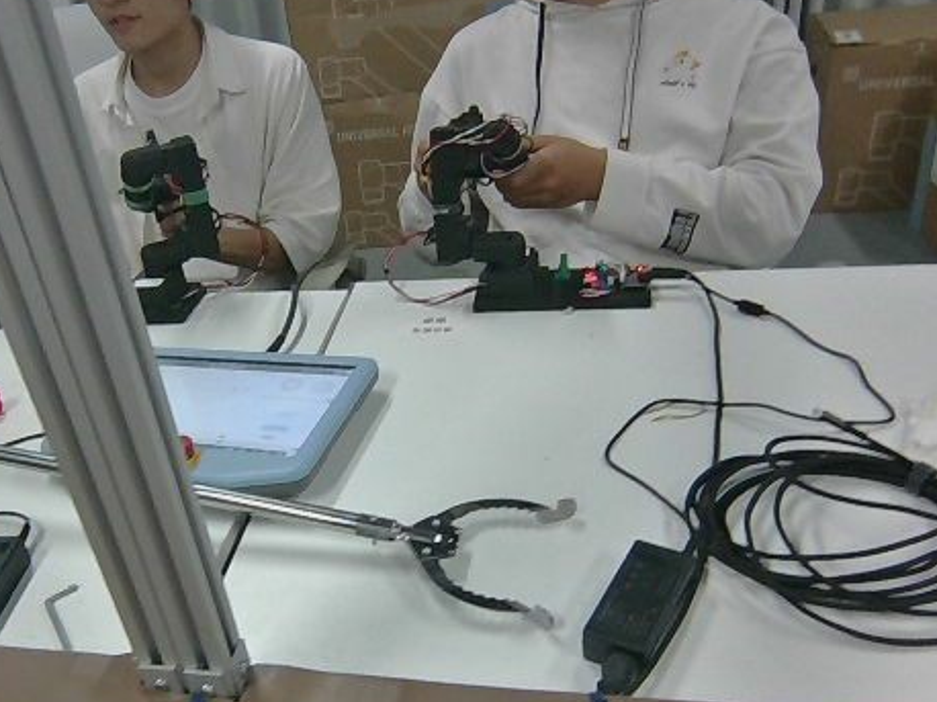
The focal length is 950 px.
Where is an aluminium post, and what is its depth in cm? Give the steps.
Pixel: (68, 344)
Endpoints: (5, 331), (131, 284)
Size in pixels = sqrt((131 - 5)^2 + (331 - 284)^2) = 134 px
True size ≈ 6.4 cm
Distance = focal length * true size / size in pixels = 950 * 6.4 / 134 = 45.4 cm
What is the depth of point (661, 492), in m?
0.799
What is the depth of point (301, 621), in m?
0.738
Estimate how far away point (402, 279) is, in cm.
120.7
